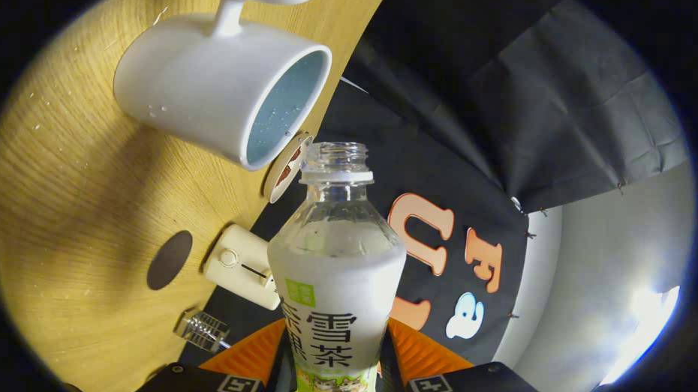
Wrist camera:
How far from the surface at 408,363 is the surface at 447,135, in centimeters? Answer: 114.6 centimeters
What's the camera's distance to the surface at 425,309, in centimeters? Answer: 76.7 centimeters
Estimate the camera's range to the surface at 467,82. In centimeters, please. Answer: 79.1 centimeters
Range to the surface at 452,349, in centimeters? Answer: 75.6 centimeters
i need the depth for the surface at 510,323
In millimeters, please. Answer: 1003 millimeters
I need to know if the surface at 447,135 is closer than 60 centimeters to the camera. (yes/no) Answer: no
